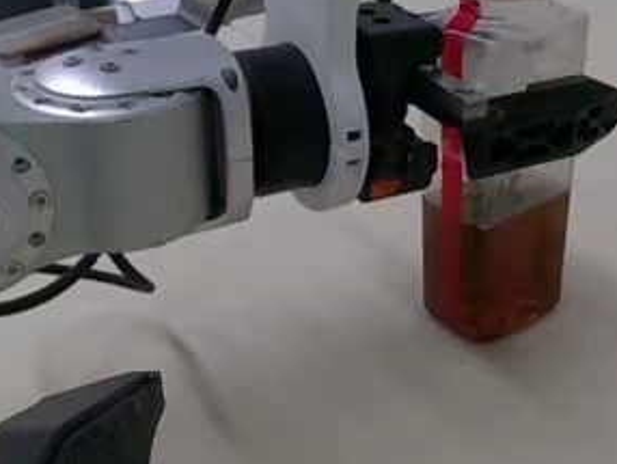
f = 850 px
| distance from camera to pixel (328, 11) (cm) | 28 |
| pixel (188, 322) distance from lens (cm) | 40 |
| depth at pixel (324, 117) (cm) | 29 |
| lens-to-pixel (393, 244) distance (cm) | 44 |
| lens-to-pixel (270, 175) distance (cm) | 29 |
